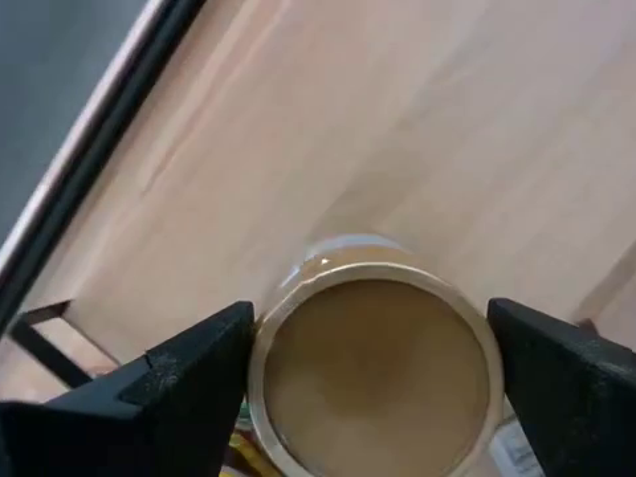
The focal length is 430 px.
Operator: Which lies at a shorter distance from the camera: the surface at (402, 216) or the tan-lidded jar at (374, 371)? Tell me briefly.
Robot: The tan-lidded jar at (374, 371), I think.
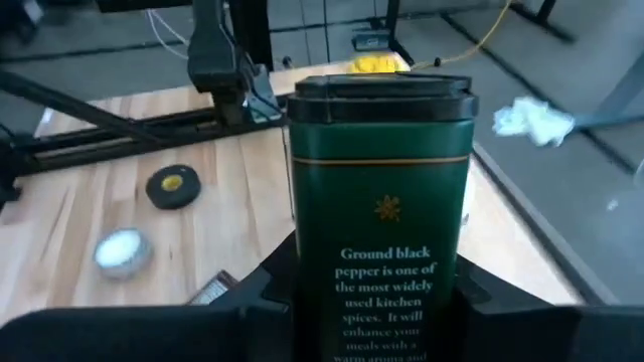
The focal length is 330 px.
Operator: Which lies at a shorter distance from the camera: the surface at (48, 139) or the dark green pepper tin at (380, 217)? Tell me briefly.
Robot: The dark green pepper tin at (380, 217), I think.
